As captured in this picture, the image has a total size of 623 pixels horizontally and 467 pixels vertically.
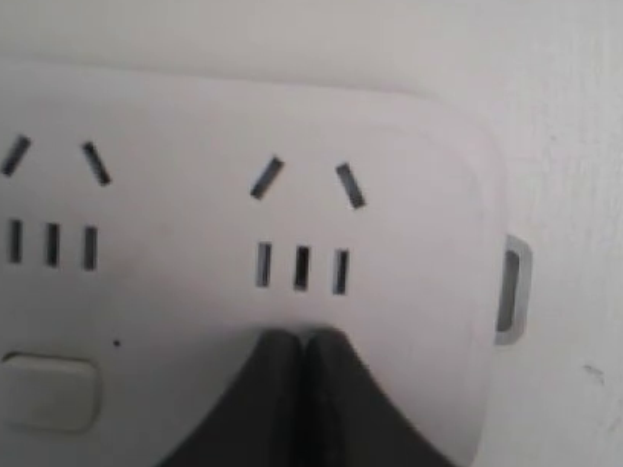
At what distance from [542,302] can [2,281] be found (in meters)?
0.092

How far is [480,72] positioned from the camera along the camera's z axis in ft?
0.414

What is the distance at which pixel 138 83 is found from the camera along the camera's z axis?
0.382 ft

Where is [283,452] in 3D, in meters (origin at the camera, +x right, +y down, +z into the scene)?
(-0.003, 0.024, 0.082)

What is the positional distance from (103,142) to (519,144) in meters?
0.069

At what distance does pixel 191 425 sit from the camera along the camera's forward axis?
0.123 metres

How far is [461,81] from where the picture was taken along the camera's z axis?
12.6 centimetres

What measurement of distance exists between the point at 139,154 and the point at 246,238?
0.021m

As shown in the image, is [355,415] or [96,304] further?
[96,304]

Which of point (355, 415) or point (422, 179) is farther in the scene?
point (422, 179)

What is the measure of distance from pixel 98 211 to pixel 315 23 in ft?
0.155

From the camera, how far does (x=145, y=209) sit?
0.119 m

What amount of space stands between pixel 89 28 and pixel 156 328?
0.052 meters

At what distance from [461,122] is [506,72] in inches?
0.62

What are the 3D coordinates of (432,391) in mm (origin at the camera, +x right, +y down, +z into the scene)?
(19, 25, 122)

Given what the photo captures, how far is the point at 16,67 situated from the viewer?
11.7cm

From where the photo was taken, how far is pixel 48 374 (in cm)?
12.3

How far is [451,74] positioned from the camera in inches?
4.96

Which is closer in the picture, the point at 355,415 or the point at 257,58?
the point at 355,415

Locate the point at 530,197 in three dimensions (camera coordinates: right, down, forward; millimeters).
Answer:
(38, -6, 131)

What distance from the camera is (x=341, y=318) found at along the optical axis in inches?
4.74
